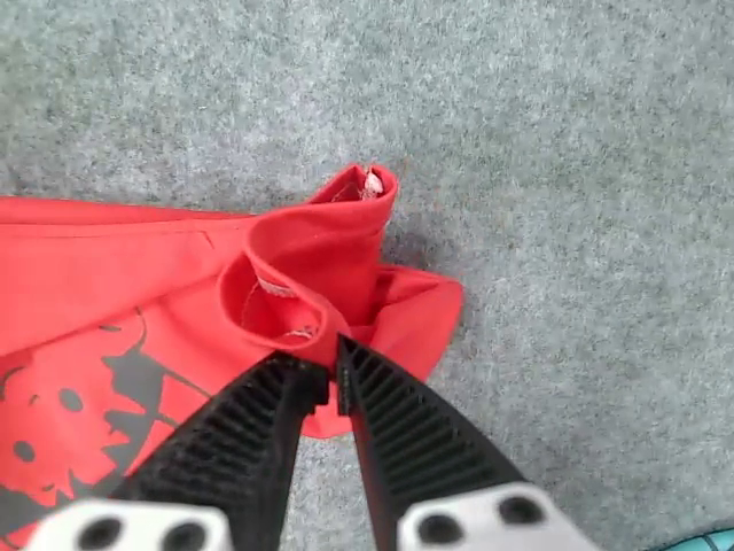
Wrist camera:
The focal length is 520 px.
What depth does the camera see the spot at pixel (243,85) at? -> 19.9 cm
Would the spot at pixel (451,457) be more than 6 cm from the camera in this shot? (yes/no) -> yes
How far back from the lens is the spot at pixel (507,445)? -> 24.0 cm
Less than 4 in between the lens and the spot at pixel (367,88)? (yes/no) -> no
